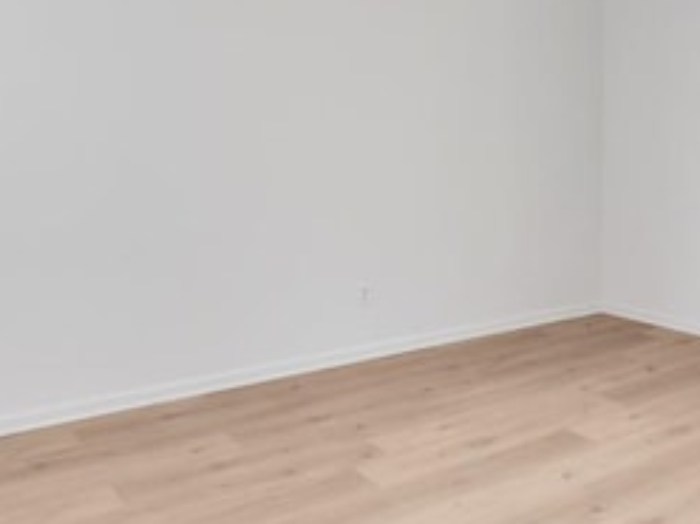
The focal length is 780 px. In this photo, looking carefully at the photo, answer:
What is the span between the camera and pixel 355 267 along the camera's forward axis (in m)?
4.63

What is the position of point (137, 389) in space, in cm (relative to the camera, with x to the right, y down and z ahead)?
(-97, 56, 402)

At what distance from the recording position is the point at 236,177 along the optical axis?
413 cm

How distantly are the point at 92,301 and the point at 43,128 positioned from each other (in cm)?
82

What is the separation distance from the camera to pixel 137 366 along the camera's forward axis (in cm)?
401

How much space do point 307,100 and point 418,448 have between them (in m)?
1.95

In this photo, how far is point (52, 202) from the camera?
3680 millimetres

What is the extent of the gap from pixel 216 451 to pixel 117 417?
0.67 meters

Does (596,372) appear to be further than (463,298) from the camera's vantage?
No

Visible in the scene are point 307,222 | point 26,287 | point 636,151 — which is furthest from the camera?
point 636,151

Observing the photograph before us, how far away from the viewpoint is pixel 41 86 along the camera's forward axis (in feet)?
11.7

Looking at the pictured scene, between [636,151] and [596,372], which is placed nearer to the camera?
[596,372]

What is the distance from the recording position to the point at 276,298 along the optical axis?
4.37m

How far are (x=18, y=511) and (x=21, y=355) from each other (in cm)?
88

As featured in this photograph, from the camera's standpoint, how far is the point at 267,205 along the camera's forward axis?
4257 mm

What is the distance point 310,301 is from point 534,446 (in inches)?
62.5

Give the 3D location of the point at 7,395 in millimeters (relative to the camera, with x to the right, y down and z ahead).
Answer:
(-1440, 528, 3722)

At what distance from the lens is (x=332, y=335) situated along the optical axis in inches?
181

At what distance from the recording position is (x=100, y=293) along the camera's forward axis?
3849 millimetres

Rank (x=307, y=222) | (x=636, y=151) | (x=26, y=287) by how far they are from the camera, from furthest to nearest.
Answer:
(x=636, y=151) → (x=307, y=222) → (x=26, y=287)

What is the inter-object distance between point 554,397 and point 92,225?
2.36m

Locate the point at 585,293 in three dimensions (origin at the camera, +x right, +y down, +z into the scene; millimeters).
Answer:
(1760, 207, 5693)

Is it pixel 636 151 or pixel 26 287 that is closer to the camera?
pixel 26 287
